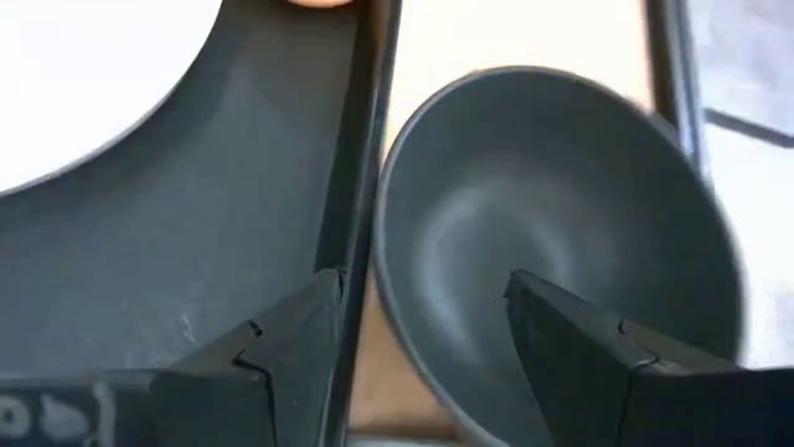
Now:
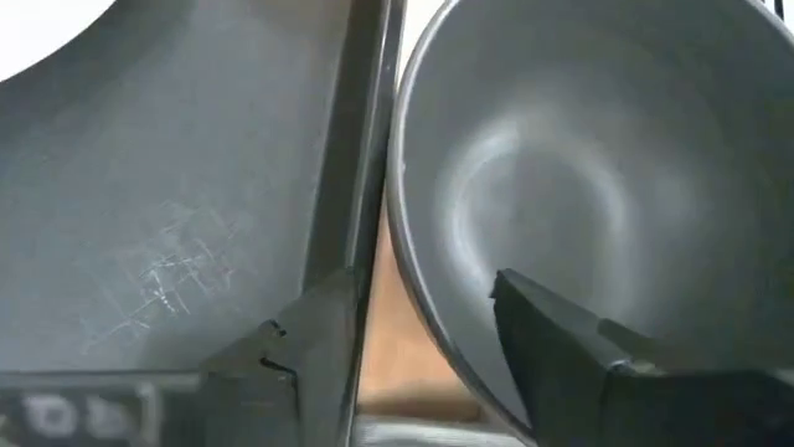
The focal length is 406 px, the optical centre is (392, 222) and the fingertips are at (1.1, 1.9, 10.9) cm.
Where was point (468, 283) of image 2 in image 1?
[441, 325]
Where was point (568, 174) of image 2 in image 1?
[527, 233]
